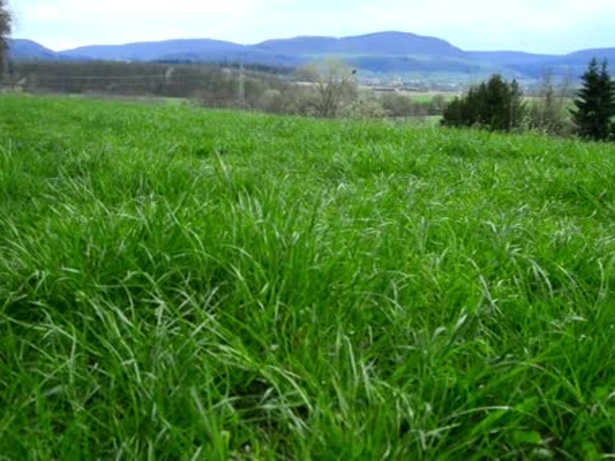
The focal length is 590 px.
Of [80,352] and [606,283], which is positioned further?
[606,283]

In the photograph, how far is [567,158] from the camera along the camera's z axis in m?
7.11

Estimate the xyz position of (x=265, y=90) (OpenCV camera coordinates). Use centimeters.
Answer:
(-348, -1141, 4848)

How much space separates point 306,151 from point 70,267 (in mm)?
5071

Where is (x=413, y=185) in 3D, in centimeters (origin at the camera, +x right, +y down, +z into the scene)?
(84, -36, 472)

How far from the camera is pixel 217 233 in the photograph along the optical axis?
2.50 meters

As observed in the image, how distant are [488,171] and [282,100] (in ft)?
144

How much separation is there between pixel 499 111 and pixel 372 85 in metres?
34.8

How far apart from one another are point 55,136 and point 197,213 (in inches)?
214

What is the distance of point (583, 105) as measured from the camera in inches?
1617

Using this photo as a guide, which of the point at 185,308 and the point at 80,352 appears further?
the point at 185,308

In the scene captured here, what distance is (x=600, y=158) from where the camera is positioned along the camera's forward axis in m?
7.02

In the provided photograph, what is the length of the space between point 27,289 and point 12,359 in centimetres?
43

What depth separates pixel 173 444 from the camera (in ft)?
4.55

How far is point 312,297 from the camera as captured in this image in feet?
6.90

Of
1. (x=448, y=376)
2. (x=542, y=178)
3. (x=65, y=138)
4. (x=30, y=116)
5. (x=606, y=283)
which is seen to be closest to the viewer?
(x=448, y=376)

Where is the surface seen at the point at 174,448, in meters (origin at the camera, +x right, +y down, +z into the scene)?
(-0.31, 0.51, 1.39)

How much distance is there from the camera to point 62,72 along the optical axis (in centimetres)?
5192

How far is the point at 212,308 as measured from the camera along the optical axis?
2.05 metres

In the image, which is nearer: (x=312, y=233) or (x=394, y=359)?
(x=394, y=359)

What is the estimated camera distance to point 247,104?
138 feet

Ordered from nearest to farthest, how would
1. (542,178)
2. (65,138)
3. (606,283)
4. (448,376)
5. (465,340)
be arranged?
(448,376), (465,340), (606,283), (542,178), (65,138)

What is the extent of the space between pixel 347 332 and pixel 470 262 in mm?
935
